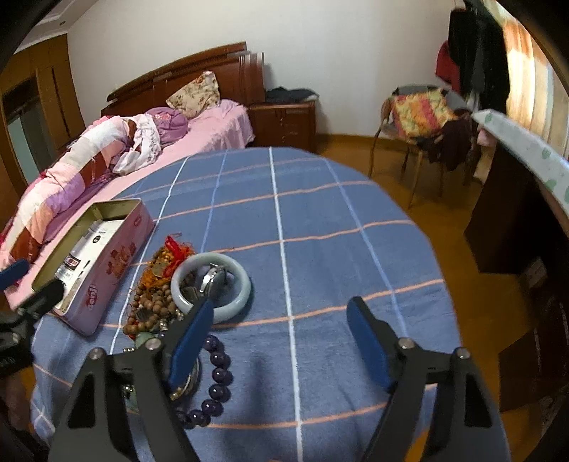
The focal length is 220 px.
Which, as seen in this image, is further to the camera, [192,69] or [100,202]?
[192,69]

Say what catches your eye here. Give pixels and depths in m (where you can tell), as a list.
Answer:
- floor (409, 171): 1.474 m
- pale jade bangle (213, 284)
- dark desk (516, 213)

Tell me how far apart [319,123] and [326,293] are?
2.08 metres

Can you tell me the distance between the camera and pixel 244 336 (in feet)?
0.56

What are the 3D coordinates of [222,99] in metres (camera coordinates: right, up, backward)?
(-0.463, 1.216, -1.513)

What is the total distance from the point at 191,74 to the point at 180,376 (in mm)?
2176

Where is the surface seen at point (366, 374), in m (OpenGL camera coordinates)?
(0.065, -0.096, -0.129)

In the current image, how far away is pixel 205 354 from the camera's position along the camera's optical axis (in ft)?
0.53

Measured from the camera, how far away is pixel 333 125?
6.044 ft

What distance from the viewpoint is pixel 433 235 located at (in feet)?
3.27

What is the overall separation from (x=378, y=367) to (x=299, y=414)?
0.09 m

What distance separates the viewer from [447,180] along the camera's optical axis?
1372 mm

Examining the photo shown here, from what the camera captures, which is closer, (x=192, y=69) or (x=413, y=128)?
(x=413, y=128)

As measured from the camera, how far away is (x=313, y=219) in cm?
25.7

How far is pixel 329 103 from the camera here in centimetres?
168.9

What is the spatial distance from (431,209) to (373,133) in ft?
3.59

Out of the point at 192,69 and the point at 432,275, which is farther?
the point at 192,69

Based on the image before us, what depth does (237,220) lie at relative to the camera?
0.28 meters
